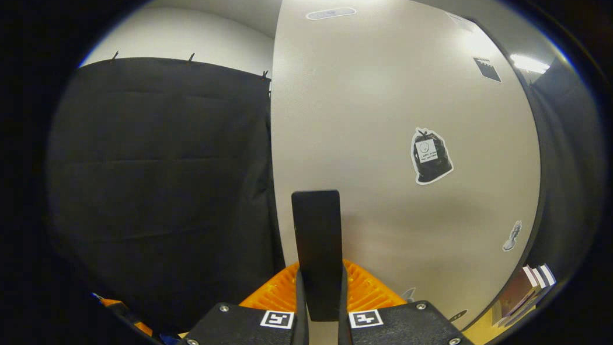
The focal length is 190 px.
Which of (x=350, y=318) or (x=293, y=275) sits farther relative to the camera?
(x=293, y=275)

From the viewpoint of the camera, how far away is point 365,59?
0.179 meters

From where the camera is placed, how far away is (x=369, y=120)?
0.179 m

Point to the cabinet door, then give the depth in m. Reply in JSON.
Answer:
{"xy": [392, 138], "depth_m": 0.171}

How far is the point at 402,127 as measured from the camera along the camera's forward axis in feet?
0.542

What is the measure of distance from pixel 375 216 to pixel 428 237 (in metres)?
0.066

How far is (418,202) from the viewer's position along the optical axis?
0.158m

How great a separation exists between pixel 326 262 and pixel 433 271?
0.134 m

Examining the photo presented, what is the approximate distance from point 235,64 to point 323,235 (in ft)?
6.906

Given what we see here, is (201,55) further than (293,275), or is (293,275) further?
(201,55)

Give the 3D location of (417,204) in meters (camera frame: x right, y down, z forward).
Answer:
(0.110, 0.036, 0.158)

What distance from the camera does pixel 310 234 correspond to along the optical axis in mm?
140

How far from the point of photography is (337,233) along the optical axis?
139 mm

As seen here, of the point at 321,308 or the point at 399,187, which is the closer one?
the point at 321,308

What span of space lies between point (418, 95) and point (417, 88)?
11 mm

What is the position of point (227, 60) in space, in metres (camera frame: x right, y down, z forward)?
(-0.835, -1.293, 1.458)

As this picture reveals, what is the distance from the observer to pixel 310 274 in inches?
5.25

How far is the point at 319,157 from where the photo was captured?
8.29 inches
